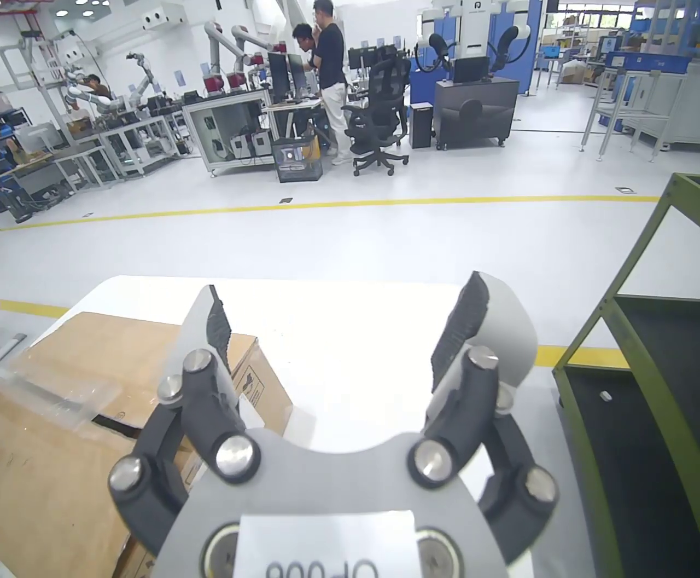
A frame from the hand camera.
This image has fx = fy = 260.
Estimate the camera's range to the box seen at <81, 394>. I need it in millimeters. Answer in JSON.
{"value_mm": 259}
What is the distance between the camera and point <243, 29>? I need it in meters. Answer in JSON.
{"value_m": 3.168}
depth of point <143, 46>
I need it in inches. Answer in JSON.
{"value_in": 169.8}
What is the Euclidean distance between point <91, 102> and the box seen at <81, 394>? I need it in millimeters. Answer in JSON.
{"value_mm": 5414}
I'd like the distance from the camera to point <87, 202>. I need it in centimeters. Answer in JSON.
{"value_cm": 338.6}
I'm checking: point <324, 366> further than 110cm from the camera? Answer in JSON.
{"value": false}
